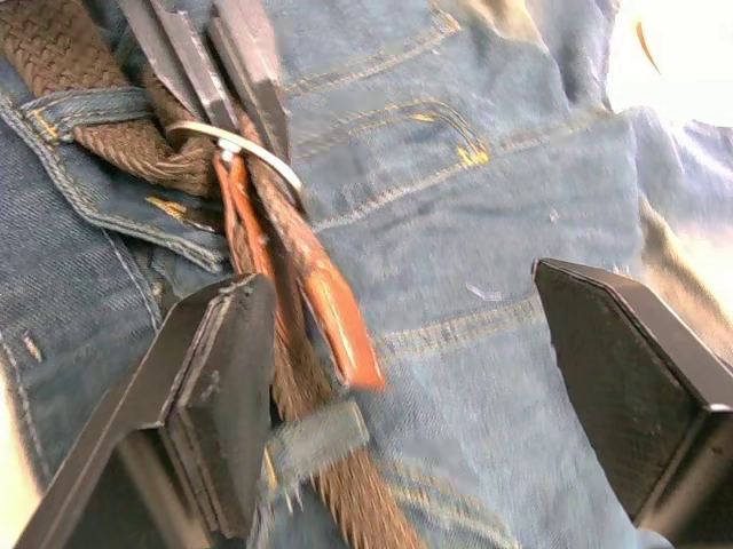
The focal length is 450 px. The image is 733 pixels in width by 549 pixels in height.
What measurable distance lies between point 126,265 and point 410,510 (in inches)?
4.90

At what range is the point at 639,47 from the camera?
16.95 inches

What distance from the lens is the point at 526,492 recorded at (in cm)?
18.3

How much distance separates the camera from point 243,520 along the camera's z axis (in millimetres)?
69

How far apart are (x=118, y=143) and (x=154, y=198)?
19 millimetres

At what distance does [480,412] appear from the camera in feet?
0.623

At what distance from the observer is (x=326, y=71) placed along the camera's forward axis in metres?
0.238

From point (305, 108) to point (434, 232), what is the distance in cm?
8.6

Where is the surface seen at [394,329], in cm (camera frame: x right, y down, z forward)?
(1.1, 2.7, 18.9)

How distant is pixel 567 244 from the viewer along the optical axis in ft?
0.811

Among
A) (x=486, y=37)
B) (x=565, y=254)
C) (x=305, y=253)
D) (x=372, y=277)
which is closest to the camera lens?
(x=305, y=253)

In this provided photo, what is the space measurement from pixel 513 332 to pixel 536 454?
0.179 ft

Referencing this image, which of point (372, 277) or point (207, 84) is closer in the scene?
point (207, 84)

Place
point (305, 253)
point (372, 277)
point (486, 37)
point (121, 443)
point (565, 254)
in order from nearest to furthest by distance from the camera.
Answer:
point (121, 443), point (305, 253), point (372, 277), point (565, 254), point (486, 37)

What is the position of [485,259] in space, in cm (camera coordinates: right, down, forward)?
(5.8, -0.3, 22.3)

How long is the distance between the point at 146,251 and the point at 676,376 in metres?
0.139

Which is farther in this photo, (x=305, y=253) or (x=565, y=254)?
(x=565, y=254)

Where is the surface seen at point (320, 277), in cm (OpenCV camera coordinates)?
(-1.2, 0.3, 11.8)

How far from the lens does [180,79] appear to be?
0.131m

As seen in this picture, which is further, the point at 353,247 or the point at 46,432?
the point at 353,247

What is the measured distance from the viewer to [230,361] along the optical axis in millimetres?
67

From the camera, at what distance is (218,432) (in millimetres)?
61

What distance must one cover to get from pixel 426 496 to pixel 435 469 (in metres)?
0.011
